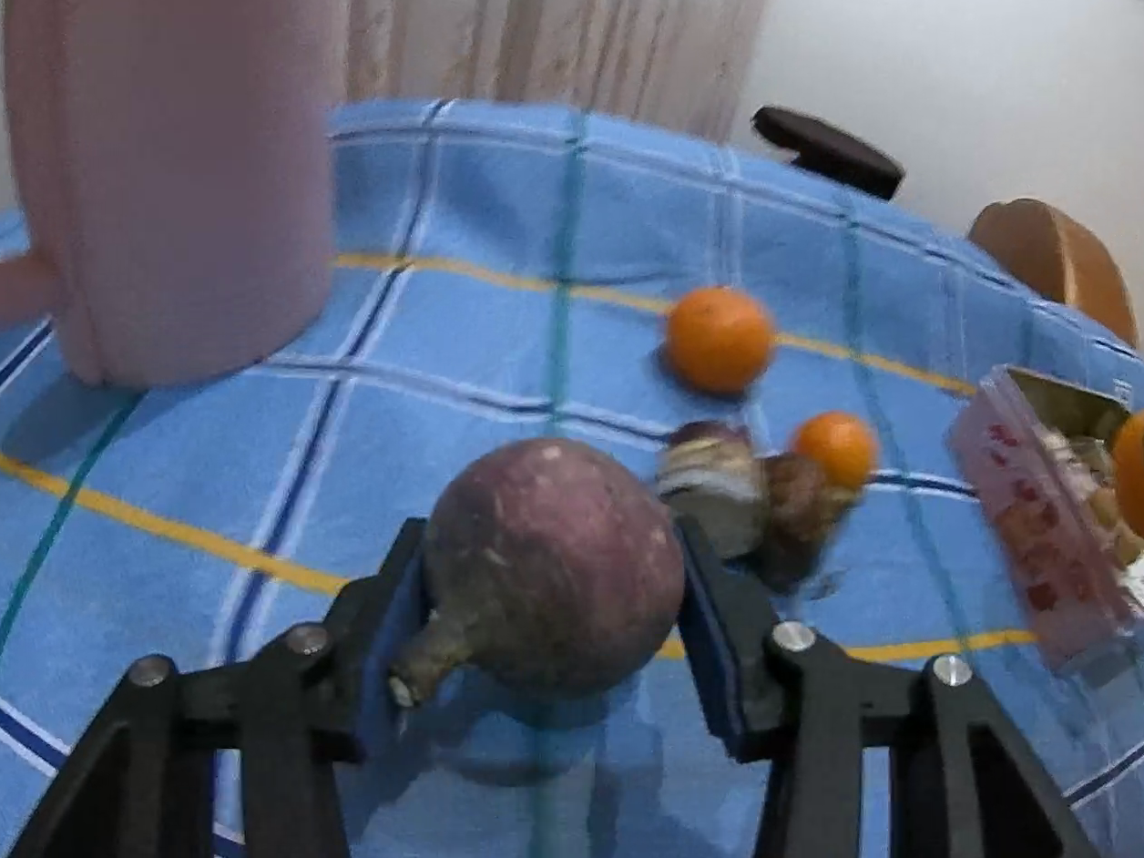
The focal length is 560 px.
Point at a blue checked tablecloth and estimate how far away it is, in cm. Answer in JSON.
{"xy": [222, 496], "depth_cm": 14.3}
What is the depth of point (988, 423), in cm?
20.9
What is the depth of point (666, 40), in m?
1.52
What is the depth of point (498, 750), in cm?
11.0
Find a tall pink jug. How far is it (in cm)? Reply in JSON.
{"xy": [140, 114], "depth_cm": 11.4}
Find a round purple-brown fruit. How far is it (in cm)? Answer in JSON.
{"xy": [555, 578], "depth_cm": 8.3}
